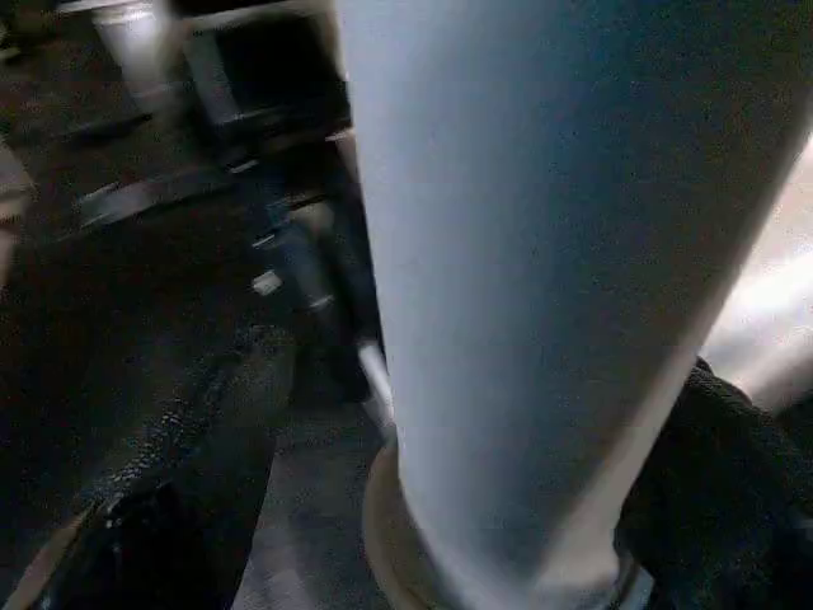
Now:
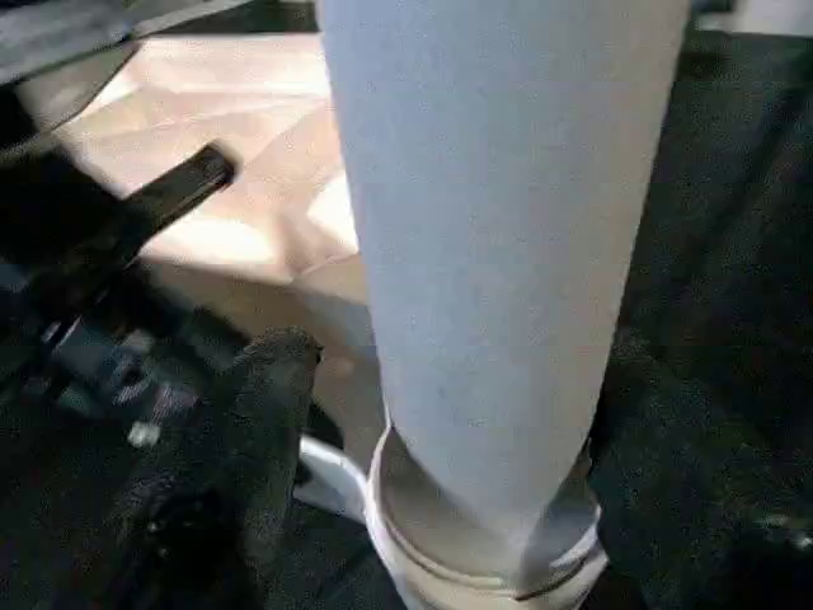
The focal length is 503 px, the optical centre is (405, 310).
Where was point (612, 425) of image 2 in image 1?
on the gripper
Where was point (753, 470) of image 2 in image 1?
on the gripper
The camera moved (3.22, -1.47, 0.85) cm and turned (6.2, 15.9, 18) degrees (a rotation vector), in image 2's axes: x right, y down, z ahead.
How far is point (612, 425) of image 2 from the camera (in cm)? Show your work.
In image 1: it moves with the camera, so can't triangulate
Depth by eye ≈ 7.7 cm
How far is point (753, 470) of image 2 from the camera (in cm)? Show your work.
In image 1: it moves with the camera, so can't triangulate
Depth by eye ≈ 6.1 cm
